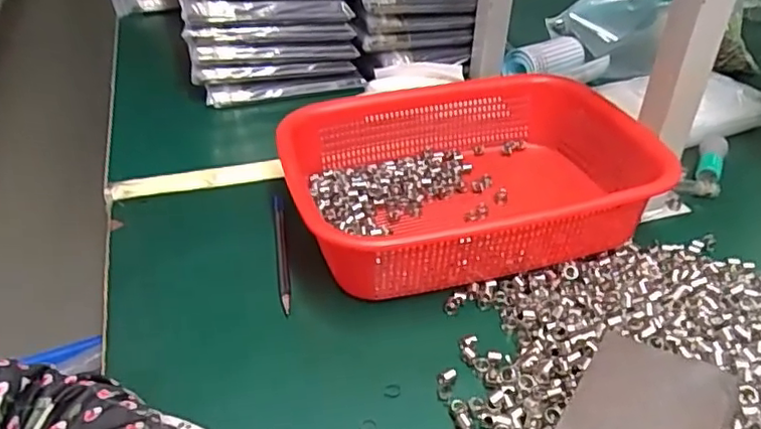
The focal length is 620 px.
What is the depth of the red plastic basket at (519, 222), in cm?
50.5
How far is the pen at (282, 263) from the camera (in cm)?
48.2
